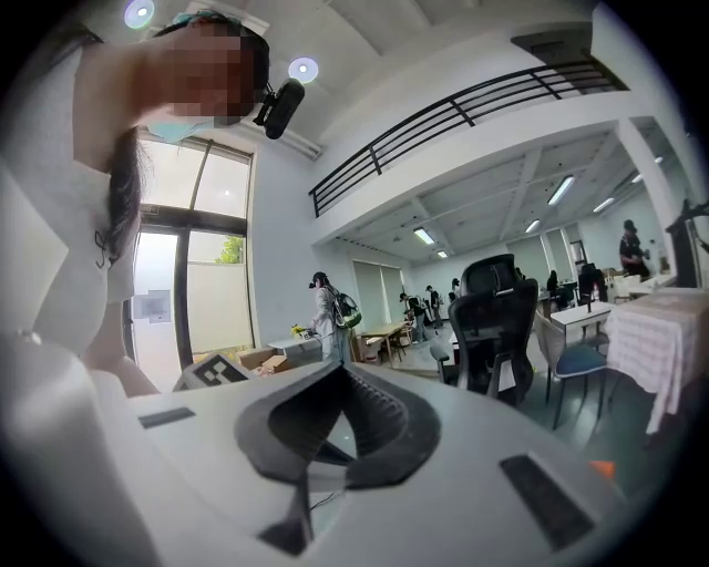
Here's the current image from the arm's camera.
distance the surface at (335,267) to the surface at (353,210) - 1.3 m
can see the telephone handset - No
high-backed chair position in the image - (499,322)
